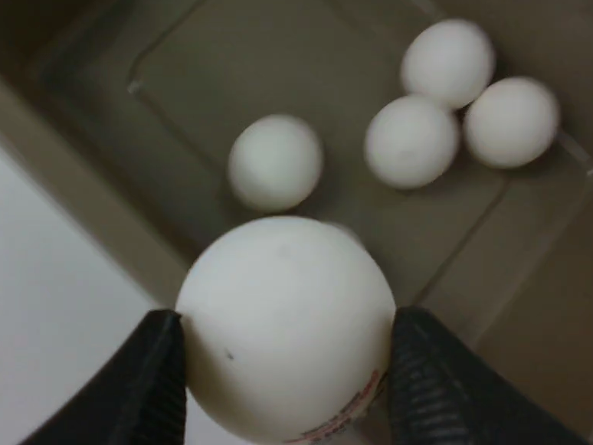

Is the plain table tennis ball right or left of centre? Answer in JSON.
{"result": "right"}

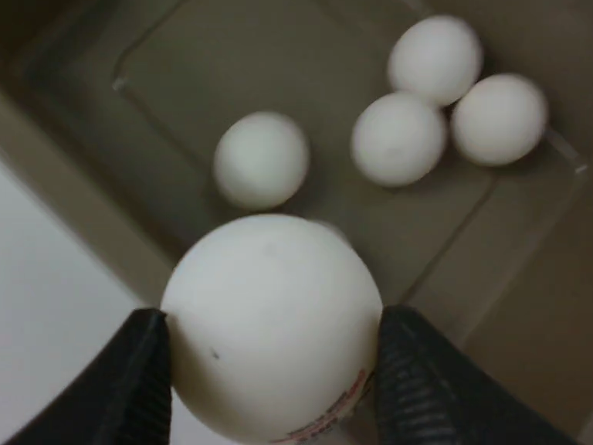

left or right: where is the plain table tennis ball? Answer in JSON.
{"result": "right"}

